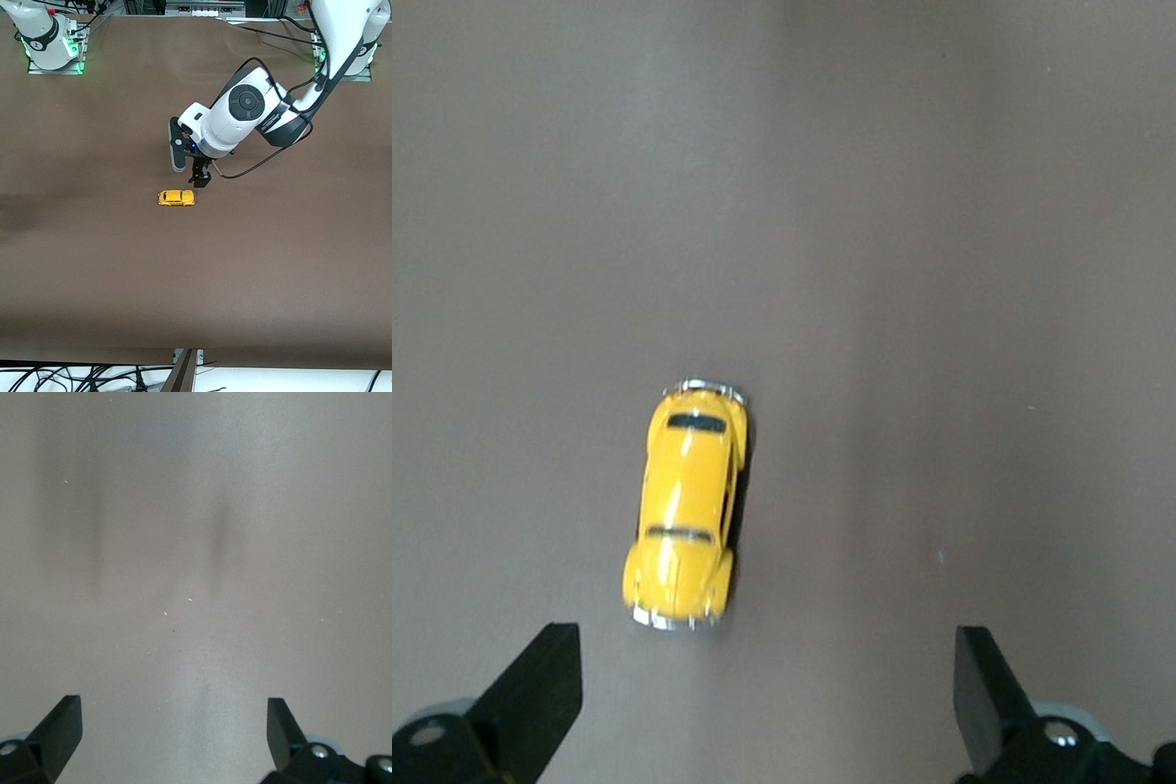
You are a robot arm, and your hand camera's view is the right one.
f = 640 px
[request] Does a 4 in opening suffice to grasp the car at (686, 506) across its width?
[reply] Yes.
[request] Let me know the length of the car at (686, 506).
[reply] Somewhere around 4.6 in.
